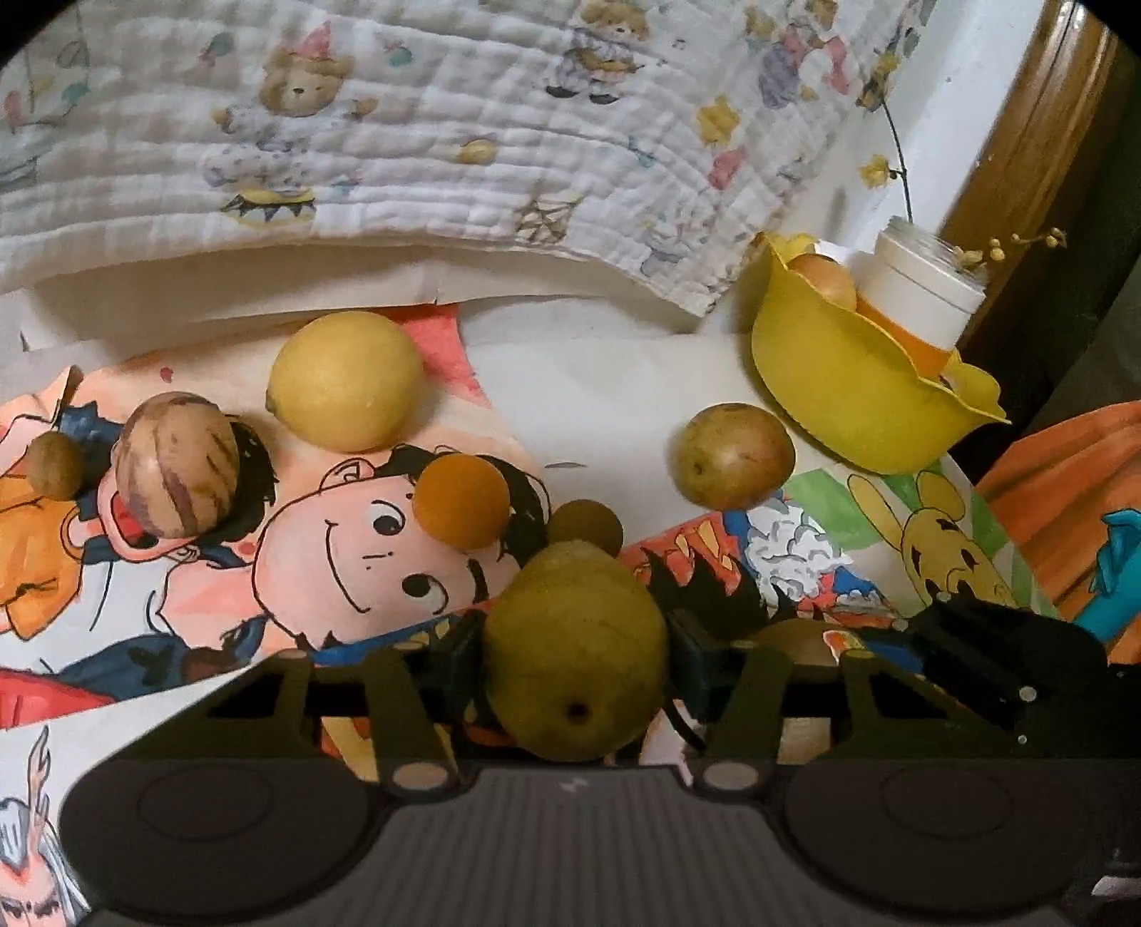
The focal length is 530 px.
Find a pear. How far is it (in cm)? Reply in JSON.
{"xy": [576, 645], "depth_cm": 12.0}
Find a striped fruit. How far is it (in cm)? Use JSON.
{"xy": [176, 452], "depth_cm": 13.0}
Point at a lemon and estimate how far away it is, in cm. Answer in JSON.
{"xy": [346, 381], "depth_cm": 17.5}
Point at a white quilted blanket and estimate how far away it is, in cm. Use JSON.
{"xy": [640, 136], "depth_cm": 20.5}
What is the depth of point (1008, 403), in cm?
48.8
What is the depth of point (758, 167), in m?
0.246
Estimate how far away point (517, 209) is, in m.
0.207
